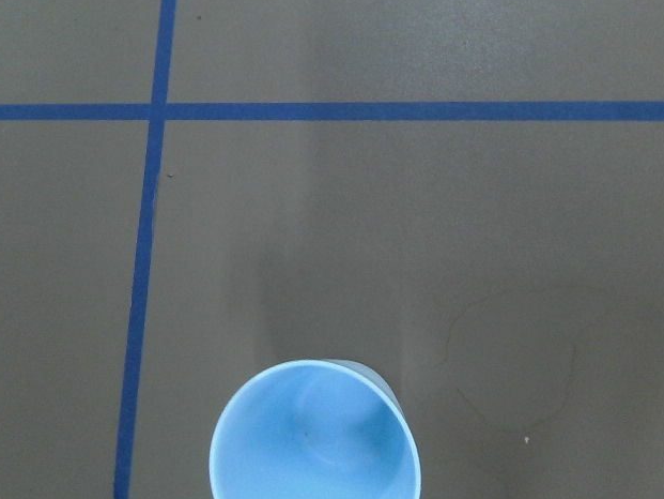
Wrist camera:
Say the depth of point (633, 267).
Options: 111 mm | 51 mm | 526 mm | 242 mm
242 mm

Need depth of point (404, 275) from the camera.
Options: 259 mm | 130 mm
259 mm

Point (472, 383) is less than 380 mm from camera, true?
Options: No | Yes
Yes

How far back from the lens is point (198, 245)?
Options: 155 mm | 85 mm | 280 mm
280 mm

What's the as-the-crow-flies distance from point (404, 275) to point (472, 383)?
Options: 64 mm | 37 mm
64 mm

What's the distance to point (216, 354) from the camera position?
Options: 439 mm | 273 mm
273 mm

